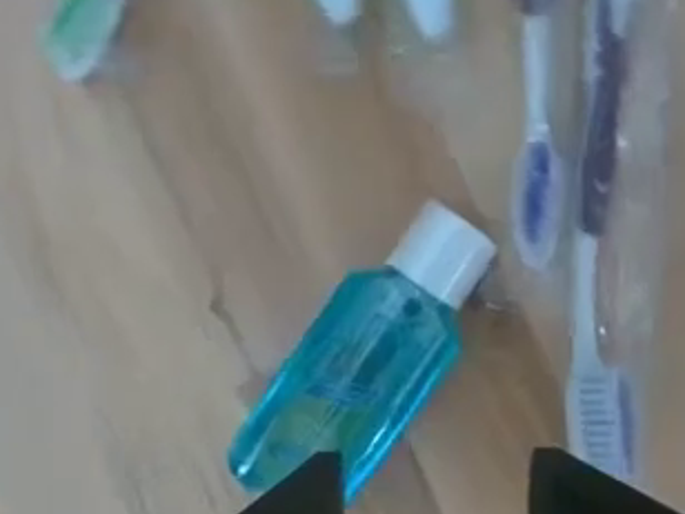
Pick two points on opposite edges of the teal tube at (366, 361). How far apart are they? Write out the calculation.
Actual size ≈ 3.7 cm
Edge pixels: (312, 322), (424, 402)
Size in the image = √((424 − 312)² + (402 − 322)²) = 138 px
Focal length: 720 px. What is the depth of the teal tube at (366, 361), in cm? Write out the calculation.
Depth = focal length × actual size ÷ size in the image = 720 × 3.7 ÷ 138 = 19.3 cm
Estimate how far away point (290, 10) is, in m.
0.201
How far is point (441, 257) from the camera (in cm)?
18.6
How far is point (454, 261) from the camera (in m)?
0.186
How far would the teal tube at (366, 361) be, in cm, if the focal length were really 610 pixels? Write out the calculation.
Depth = focal length × actual size ÷ size in the image = 610 × 3.7 ÷ 138 = 16.4 cm
